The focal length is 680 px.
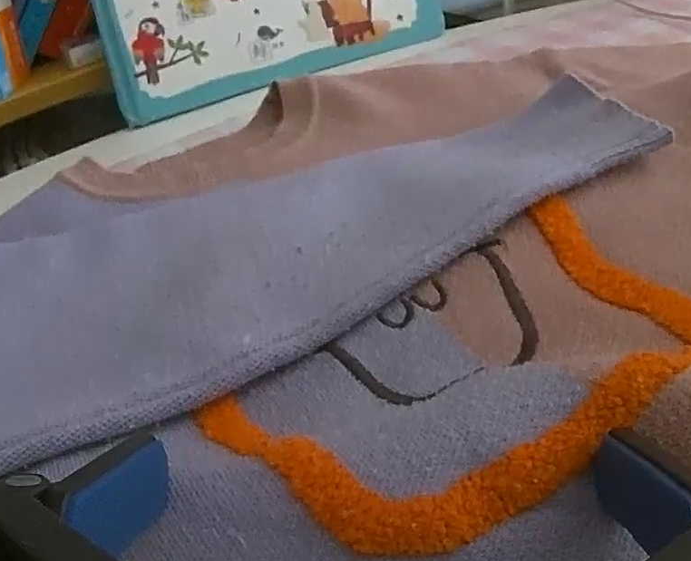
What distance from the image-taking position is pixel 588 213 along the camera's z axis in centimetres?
22.5

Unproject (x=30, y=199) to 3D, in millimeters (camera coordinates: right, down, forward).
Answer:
(-156, -39, 307)

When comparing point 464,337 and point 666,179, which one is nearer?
point 464,337

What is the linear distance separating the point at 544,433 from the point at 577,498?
0.061ft

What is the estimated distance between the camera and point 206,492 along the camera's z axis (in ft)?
0.51

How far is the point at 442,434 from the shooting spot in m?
0.16

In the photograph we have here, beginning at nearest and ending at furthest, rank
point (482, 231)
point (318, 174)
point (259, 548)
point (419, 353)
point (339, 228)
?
point (259, 548)
point (419, 353)
point (482, 231)
point (339, 228)
point (318, 174)

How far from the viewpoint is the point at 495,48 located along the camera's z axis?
442 mm

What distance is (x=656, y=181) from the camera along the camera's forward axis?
23.4 cm

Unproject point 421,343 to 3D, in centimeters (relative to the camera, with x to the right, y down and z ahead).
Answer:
(2.2, 1.8, 19.5)

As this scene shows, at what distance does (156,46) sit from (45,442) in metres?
0.31

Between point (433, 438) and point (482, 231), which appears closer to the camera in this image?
point (433, 438)

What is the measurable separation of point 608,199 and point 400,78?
0.561 ft

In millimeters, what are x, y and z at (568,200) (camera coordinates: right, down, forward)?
(78, -28, 228)

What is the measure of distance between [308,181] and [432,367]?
0.389 ft

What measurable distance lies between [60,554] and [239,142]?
0.29 meters

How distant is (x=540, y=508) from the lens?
140 millimetres

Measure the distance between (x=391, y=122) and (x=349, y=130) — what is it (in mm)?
21

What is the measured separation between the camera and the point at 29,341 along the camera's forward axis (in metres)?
0.22

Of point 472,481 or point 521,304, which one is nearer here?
point 472,481

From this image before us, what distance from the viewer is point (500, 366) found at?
0.591 ft

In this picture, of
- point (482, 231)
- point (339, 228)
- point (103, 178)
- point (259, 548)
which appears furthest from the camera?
point (103, 178)

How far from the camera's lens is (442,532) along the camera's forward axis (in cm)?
13.8
